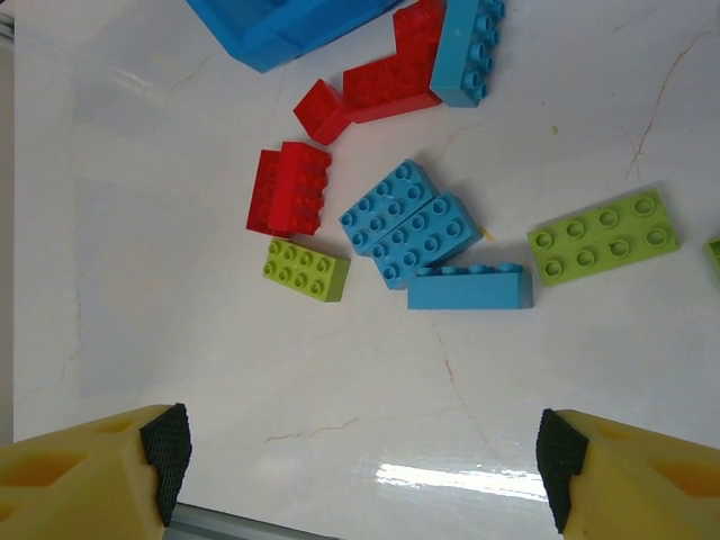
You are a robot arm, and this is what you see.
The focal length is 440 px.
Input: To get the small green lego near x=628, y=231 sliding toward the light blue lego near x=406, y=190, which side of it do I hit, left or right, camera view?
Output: Right.
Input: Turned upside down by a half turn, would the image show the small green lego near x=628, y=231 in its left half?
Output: Yes.
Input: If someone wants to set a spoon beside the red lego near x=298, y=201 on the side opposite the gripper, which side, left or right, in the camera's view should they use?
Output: Left.
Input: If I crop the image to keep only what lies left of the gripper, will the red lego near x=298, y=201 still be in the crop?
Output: Yes.
